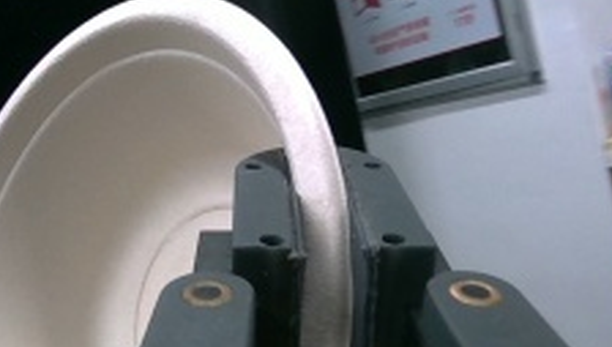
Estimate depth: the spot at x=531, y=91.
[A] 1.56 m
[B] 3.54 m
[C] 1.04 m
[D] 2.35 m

A

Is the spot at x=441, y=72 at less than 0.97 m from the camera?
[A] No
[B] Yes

A

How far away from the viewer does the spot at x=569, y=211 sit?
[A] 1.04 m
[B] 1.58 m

B

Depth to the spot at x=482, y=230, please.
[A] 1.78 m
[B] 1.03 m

A

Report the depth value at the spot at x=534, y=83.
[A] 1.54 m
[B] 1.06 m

A

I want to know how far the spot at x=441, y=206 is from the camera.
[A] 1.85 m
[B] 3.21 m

A

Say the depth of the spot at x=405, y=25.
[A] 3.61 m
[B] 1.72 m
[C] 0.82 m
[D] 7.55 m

B

